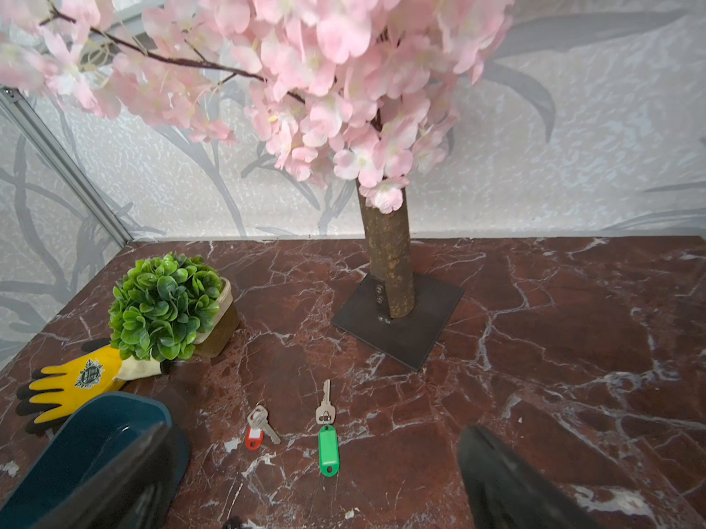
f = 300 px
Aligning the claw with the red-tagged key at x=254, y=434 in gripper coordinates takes 7.9 centimeters left and 24.8 centimeters down.
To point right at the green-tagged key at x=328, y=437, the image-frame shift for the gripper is down.
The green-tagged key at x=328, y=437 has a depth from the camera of 34.2 centimeters.
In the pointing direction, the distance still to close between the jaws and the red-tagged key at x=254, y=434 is 17.9 centimeters.
